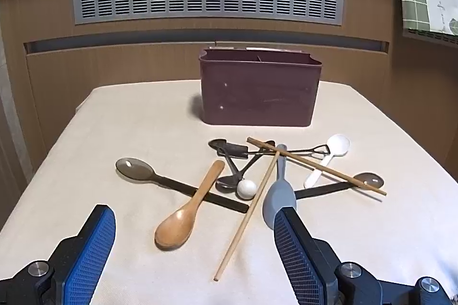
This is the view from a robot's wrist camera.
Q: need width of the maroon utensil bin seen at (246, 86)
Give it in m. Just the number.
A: 0.180
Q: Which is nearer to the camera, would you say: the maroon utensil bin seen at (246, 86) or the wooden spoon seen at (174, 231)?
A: wooden spoon
